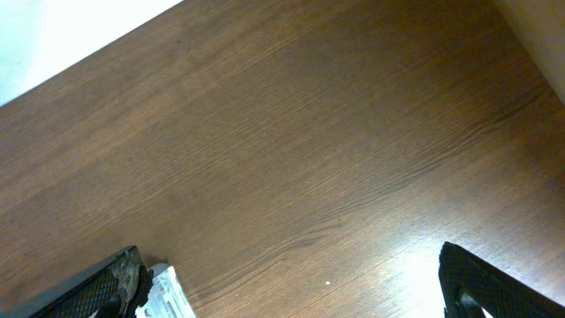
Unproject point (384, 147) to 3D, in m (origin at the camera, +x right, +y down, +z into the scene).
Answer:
(0.154, -0.015, 0.422)

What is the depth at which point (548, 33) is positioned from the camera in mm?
395

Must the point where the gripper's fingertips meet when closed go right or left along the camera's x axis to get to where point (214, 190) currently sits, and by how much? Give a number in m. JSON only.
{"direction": "left", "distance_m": 0.097}

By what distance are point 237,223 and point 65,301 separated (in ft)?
1.18

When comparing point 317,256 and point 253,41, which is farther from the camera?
point 253,41

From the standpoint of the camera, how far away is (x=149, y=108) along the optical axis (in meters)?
0.44

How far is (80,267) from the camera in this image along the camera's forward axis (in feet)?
1.38

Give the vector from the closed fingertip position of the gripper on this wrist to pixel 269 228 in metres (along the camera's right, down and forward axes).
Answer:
(-0.015, 0.068, 0.322)

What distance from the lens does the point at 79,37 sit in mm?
410

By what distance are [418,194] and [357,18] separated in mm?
282

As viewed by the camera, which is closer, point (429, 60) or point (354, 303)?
point (354, 303)

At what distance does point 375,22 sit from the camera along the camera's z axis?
17.28 inches

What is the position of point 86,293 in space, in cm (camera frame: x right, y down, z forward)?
(-4.7, 3.3, 6.9)

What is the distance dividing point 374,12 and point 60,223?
57.6 centimetres

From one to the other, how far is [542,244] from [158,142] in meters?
0.58

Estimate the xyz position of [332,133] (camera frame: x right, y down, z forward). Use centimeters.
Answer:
(7.8, -3.6, 42.6)

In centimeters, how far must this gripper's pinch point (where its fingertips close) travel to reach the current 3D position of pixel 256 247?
33.6

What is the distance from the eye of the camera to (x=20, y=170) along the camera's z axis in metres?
0.43

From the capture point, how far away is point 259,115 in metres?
0.43

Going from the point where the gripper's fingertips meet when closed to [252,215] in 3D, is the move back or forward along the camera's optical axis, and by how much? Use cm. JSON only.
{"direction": "forward", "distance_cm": 32.5}

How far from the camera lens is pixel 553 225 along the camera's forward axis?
16.01 inches

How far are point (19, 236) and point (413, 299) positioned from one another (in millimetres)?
587

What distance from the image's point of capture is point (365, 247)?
41.1 centimetres

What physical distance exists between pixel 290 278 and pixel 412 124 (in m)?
0.29
